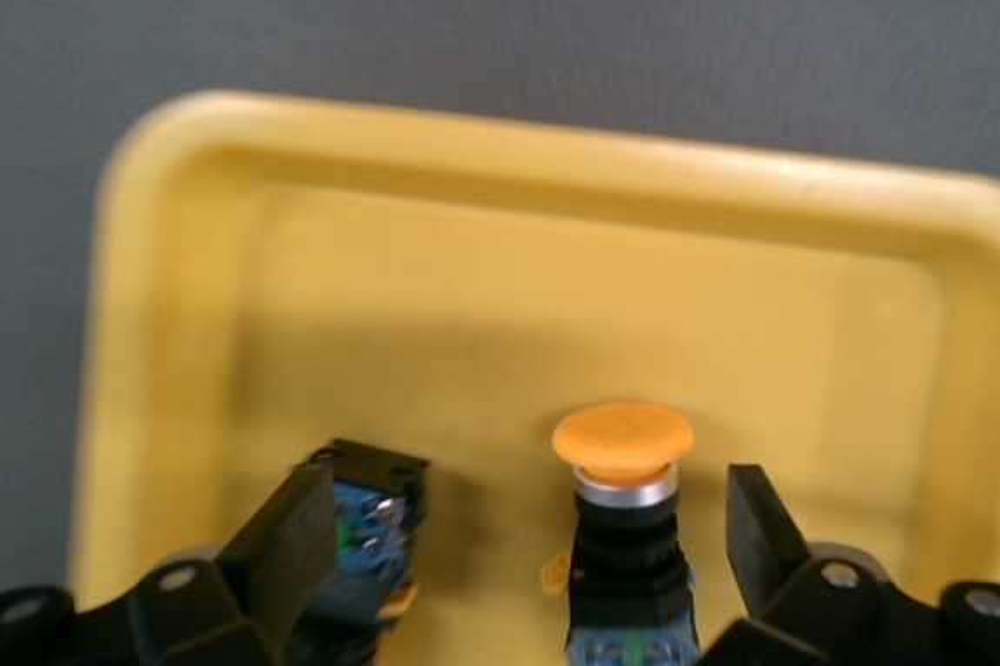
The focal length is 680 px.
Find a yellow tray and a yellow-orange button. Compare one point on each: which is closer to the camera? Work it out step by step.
Yellow tray: pixel (426, 284), depth: about 21.0 cm
Yellow-orange button: pixel (623, 444), depth: about 18.0 cm
Depths: 18.0 < 21.0
Closer: yellow-orange button
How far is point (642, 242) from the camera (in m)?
0.203
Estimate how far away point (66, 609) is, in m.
0.098
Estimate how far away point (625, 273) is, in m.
0.205
